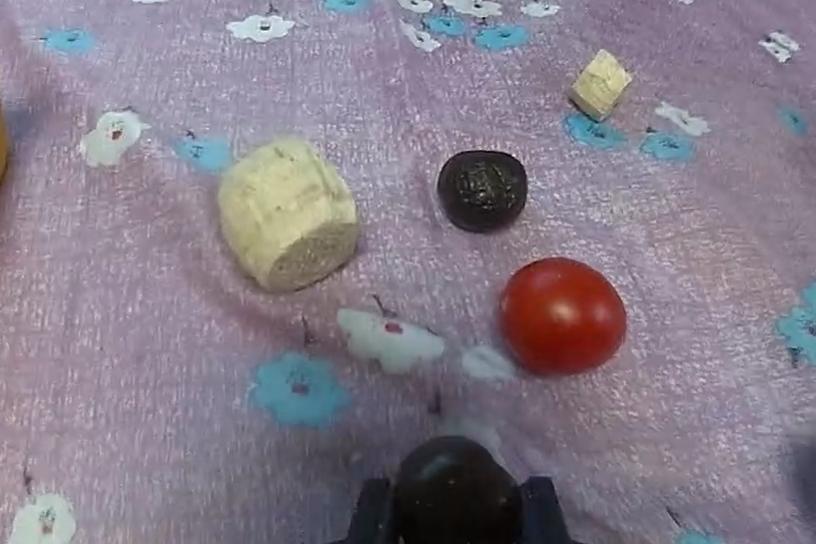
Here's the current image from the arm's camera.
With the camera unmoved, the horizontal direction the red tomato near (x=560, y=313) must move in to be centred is left.
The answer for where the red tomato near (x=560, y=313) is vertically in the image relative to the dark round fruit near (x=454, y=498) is up.
